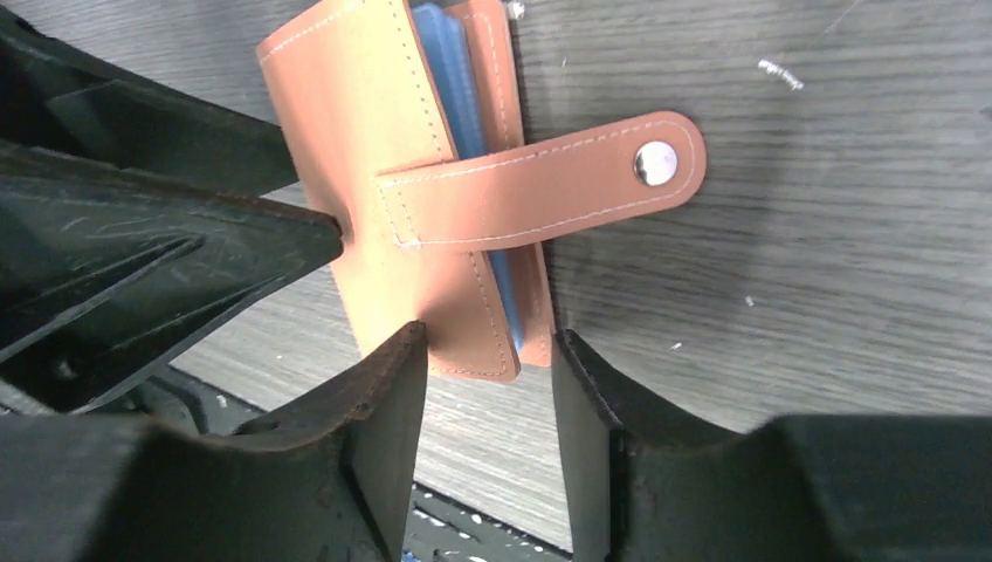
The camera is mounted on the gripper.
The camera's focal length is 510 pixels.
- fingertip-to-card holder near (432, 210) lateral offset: Left by 14 millimetres
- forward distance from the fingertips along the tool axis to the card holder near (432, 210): 12 millimetres
